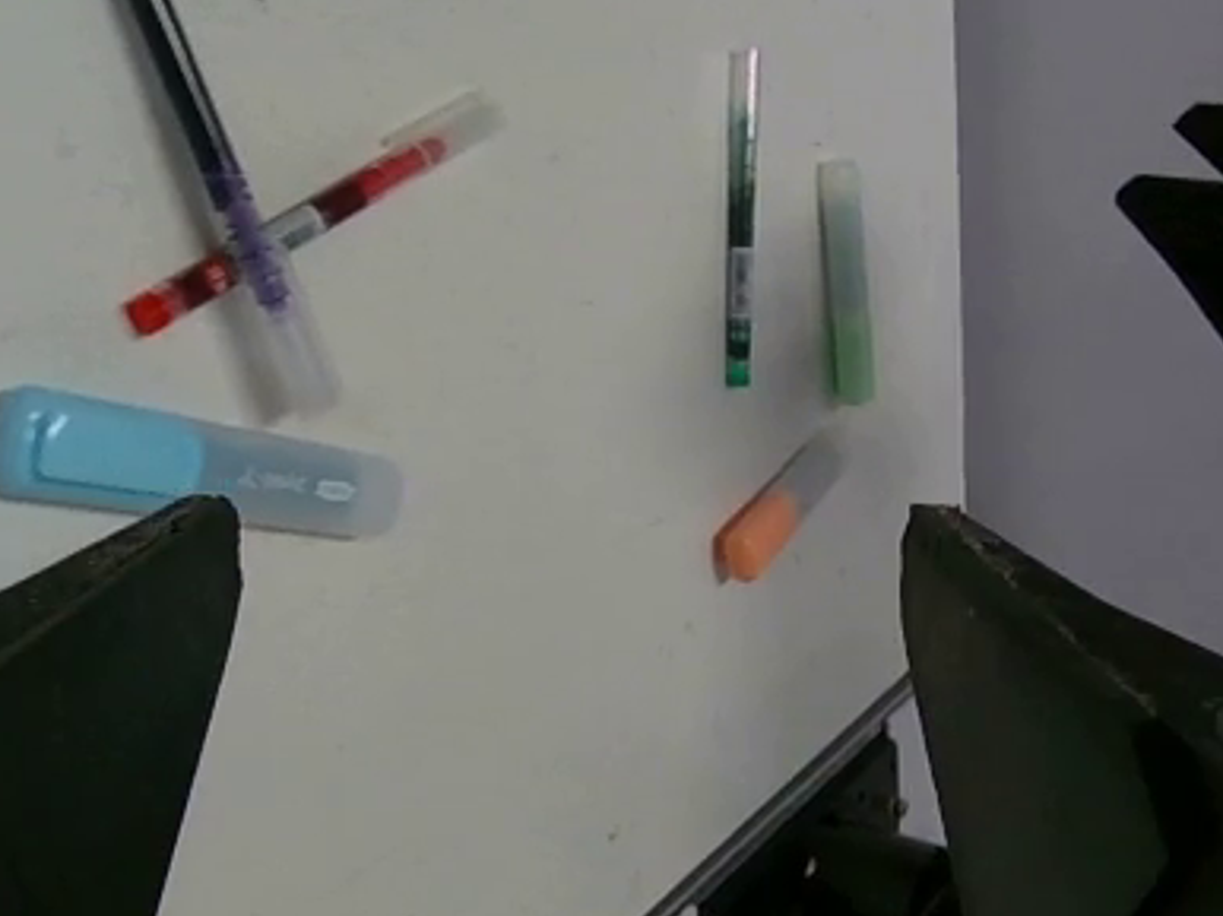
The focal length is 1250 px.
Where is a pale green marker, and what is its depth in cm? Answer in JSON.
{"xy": [844, 267], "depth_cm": 59.8}
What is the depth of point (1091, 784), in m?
0.089
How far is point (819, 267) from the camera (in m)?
0.596
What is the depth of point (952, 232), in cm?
74.3
